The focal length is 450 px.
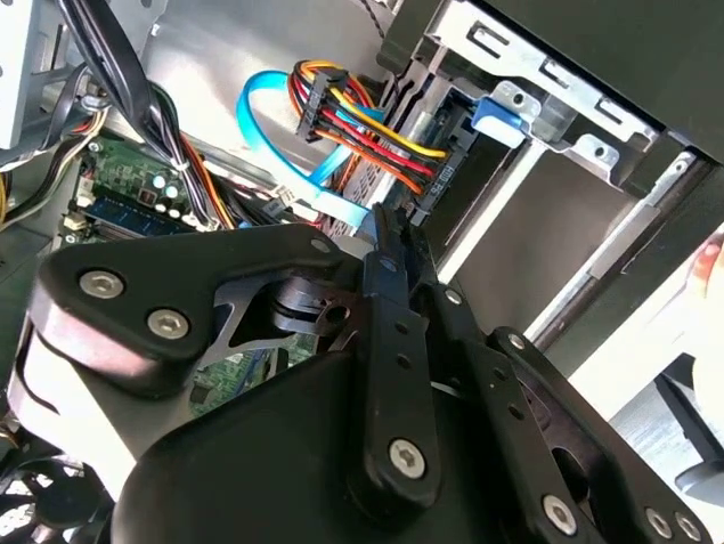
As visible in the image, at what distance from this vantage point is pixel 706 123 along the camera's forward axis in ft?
0.44

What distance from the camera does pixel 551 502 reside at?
0.222ft

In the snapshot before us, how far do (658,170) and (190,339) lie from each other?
15.1 centimetres

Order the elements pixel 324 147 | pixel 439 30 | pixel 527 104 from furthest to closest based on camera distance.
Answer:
pixel 324 147 > pixel 527 104 > pixel 439 30

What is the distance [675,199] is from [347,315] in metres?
0.12

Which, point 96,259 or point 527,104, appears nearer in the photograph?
point 96,259

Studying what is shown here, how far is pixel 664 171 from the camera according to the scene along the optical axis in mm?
146

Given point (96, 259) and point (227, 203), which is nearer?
point (96, 259)

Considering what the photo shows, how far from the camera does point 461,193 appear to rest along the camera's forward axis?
164 millimetres

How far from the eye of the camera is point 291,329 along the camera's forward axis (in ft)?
0.36

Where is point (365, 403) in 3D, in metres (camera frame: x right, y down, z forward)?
(0.001, 0.021, 0.072)

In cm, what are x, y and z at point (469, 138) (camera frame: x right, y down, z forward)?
(3.7, -4.5, 15.3)

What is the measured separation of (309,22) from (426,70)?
0.11 metres

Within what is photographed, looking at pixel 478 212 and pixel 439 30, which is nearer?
pixel 439 30

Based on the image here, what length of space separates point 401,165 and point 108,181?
9.05 inches

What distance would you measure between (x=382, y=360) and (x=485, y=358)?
1.08 inches

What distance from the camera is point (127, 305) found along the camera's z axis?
0.07 m

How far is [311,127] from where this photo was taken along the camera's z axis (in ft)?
0.49

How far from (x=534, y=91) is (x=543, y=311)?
0.266ft

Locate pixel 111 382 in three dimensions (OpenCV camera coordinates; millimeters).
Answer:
(-38, 17, 68)

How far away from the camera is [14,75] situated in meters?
0.13

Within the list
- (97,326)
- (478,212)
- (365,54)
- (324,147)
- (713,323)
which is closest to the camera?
(97,326)

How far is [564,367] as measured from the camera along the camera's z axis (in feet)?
0.59
